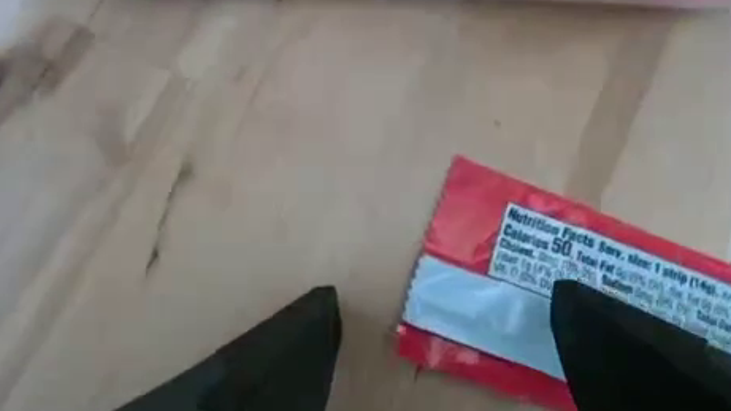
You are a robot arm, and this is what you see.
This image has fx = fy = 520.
Is the surface at [595, 391] more in the foreground than the red candy strip @ [622, 261]?
=> Yes
Give an estimate of the distance between the red candy strip @ [622, 261] and the surface at [630, 57]. Report lengths in cm.
=> 4.8 cm
Say how far the surface at [348, 138] is from the surface at [83, 203]. Report lengths in cm.
=> 5.2 cm
Give the depth of the surface at [225, 222] relative to the camera. Report lengths in cm.
=> 10.2 cm
What is the distance between the camera and the surface at [522, 38] (cm)?
=> 11.5 cm
Depth to the surface at [83, 203], please. Report lengths in cm.
=> 10.0 cm
Guess how far the surface at [630, 57] is from the lens. Report lengths in cm.
=> 11.6 cm
